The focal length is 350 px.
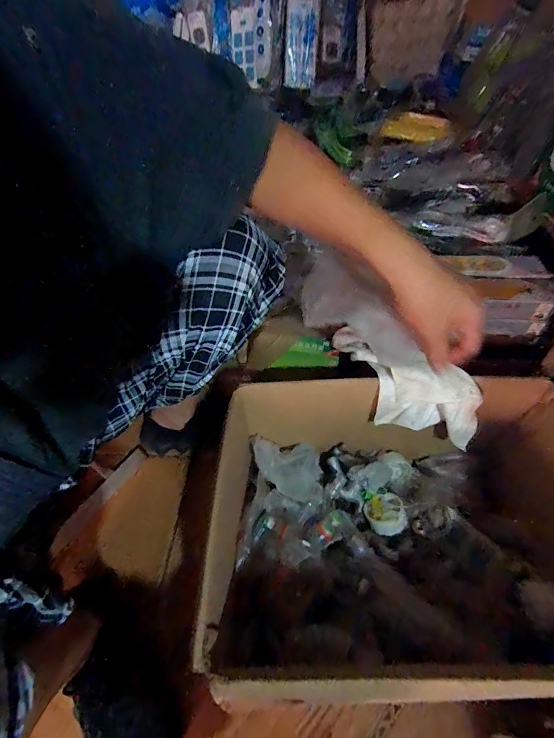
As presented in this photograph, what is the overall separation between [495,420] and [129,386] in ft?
1.745

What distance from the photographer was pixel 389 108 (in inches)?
33.31

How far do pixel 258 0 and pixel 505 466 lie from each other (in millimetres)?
1383

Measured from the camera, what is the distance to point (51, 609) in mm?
237

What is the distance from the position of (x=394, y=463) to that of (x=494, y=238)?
1.300 ft

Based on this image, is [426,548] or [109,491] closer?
[426,548]

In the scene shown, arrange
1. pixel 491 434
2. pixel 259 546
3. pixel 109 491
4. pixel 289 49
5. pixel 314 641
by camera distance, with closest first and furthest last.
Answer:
pixel 314 641 < pixel 259 546 < pixel 491 434 < pixel 109 491 < pixel 289 49

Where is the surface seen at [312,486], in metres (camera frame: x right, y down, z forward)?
(0.053, 0.177, 0.518)

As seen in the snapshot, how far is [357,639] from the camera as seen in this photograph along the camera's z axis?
0.413 m

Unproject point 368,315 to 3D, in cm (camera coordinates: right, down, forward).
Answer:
(9.2, -5.4, 34.8)

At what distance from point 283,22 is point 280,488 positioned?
1360mm

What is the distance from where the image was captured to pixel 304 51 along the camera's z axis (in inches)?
43.42

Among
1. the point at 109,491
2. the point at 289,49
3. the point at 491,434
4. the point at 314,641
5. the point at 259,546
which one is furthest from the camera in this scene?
the point at 289,49

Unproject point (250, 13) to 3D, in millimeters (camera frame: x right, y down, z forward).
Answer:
(-82, -1077, 1043)

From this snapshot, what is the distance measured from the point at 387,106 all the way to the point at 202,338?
0.844 m

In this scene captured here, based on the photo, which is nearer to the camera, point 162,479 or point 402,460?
point 402,460

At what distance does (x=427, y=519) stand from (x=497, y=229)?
1.502 ft

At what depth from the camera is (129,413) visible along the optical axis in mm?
460

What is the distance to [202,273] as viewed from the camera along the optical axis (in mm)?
364

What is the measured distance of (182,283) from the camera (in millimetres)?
363

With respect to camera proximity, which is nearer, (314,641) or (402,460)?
(314,641)

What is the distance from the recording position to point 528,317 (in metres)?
0.485

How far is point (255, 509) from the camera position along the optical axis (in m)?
0.512
